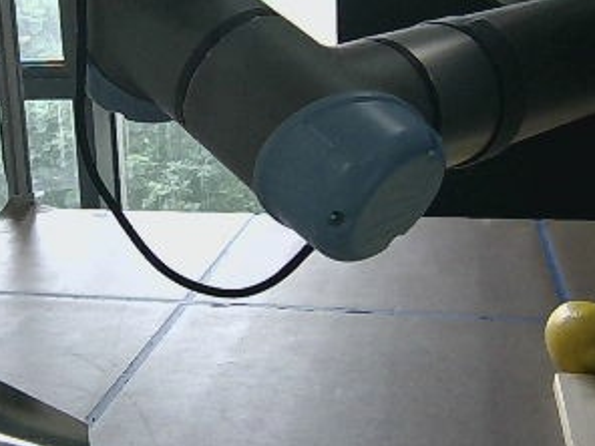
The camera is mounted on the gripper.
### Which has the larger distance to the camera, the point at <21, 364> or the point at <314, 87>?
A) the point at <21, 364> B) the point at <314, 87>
A

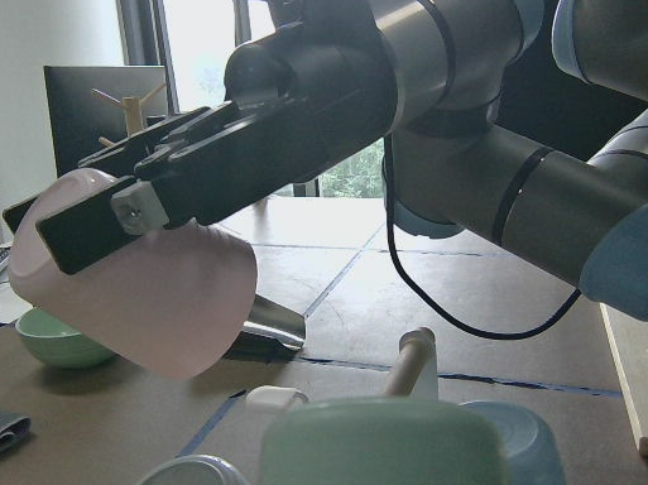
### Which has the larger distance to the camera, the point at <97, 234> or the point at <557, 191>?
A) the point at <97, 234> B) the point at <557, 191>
B

